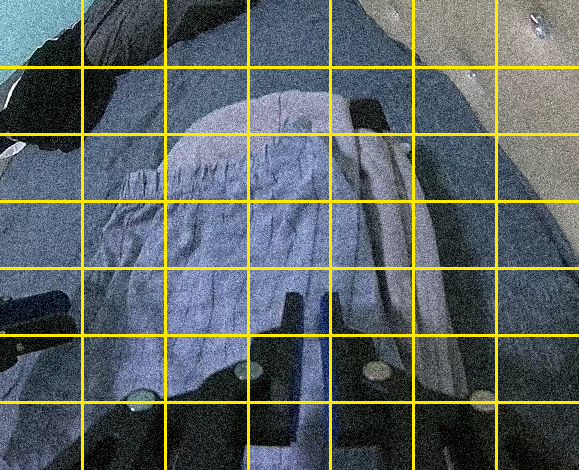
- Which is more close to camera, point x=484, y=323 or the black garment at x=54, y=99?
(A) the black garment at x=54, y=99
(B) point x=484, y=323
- B
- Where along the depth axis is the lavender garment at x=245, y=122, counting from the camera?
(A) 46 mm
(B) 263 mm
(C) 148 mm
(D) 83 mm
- B
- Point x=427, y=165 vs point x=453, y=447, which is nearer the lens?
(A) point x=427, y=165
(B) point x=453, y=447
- B
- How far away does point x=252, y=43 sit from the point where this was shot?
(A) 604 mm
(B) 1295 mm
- A
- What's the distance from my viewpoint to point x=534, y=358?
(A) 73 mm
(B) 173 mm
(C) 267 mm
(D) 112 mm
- B
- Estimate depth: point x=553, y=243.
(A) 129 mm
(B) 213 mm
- B
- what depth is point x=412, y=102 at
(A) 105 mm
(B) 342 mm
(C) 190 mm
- B
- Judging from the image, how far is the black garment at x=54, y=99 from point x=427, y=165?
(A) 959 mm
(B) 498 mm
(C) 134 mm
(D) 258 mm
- A
